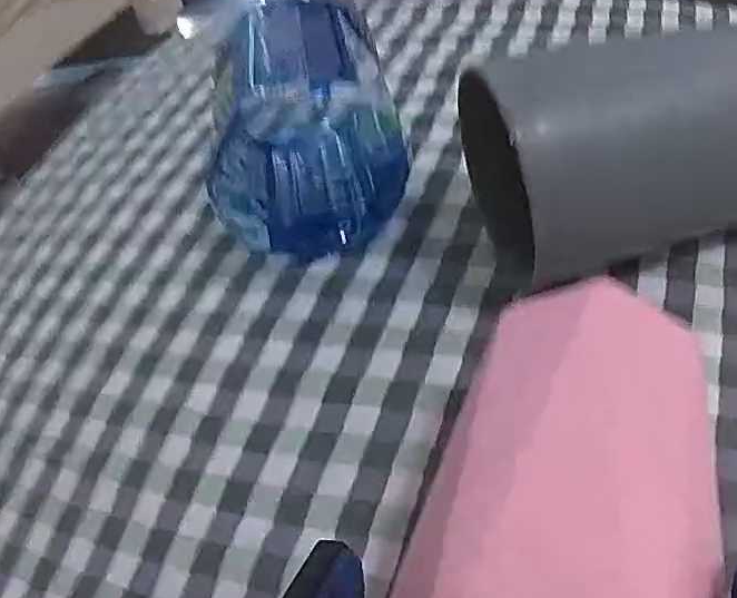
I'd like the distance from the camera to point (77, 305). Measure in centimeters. 26.7 centimeters.
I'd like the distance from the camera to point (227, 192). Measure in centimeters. 22.5 centimeters.
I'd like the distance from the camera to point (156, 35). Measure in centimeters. 161.7 centimeters.
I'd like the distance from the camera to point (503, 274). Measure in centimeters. 22.2 centimeters.
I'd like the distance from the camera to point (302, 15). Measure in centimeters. 25.2 centimeters.
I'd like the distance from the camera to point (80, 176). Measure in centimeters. 34.4 centimeters.
